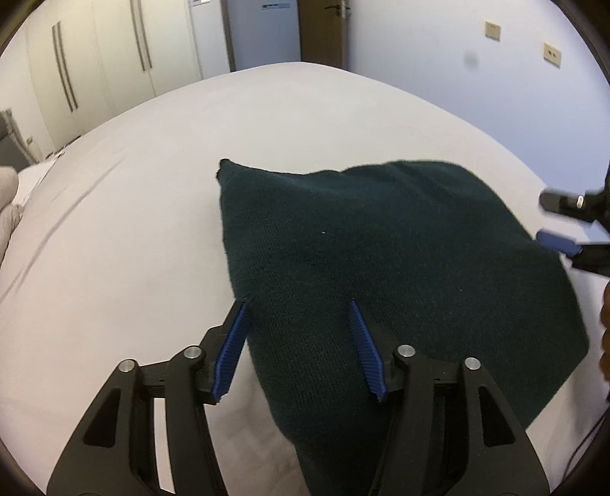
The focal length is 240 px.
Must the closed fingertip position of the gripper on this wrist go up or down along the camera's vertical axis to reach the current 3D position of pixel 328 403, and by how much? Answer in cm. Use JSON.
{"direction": "down", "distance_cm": 3.1}

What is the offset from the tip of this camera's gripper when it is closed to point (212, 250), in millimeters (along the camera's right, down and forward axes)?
(-75, -33, 65)

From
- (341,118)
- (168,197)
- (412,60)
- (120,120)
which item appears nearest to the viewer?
(168,197)

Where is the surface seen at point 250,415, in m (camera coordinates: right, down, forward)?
(-0.029, 0.098, 0.112)

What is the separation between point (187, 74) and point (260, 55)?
1195 mm

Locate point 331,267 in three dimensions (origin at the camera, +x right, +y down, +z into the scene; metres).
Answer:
(0.017, 0.010, 0.125)

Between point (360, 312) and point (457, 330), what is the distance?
0.213 ft

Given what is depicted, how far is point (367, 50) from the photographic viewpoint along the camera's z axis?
4.514ft

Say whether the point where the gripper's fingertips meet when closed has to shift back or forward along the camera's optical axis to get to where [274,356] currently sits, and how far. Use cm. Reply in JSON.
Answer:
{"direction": "back", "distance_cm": 2.9}

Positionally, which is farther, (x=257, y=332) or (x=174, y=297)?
(x=174, y=297)

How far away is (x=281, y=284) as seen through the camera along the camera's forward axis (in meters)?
0.118

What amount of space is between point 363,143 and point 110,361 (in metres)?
0.379

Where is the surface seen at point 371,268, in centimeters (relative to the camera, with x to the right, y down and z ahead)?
(3.9, 1.1, 12.7)

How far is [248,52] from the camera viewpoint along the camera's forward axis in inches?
81.38

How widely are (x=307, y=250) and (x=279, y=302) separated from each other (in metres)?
0.032

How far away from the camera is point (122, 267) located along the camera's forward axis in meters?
0.190

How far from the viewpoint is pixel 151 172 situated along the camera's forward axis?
307 millimetres

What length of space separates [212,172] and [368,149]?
0.677 feet

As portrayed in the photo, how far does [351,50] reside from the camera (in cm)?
153.0

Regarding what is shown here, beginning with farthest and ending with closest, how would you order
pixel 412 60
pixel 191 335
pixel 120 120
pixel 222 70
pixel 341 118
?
1. pixel 222 70
2. pixel 412 60
3. pixel 120 120
4. pixel 341 118
5. pixel 191 335

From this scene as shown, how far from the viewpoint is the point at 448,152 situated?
0.938 feet

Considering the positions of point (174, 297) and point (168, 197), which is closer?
point (174, 297)

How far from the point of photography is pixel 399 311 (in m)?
0.115

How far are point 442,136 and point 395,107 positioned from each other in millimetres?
144

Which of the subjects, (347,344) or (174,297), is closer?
(347,344)

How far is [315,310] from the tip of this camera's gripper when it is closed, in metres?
0.020

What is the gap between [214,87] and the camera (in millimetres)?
701
